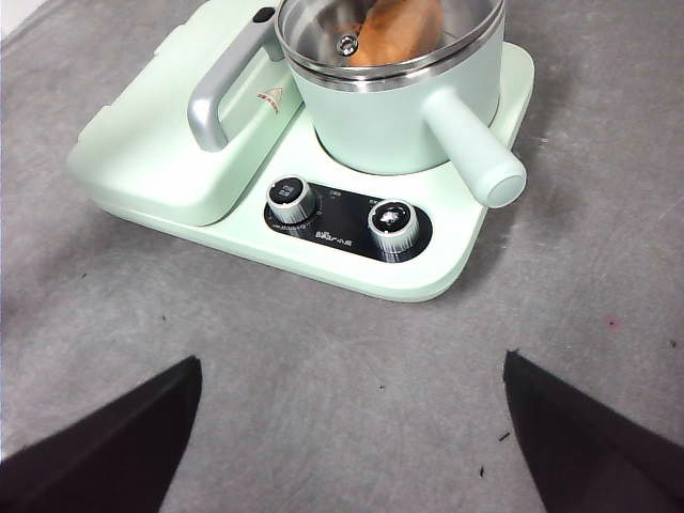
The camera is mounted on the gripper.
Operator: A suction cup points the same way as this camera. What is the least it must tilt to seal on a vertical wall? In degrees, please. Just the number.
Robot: 55
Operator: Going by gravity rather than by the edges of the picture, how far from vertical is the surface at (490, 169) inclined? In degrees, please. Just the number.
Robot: 81
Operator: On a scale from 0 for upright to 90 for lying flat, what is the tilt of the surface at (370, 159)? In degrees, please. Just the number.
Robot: 0
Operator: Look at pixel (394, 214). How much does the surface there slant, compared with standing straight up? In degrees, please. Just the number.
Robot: 83
